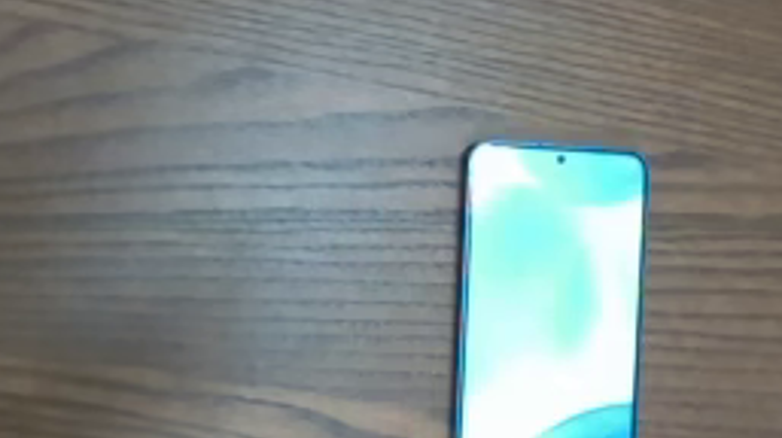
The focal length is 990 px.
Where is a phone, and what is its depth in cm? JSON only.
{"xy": [558, 199], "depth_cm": 38.6}
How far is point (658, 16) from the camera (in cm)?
40.2
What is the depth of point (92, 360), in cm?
36.3
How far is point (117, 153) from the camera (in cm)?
36.2
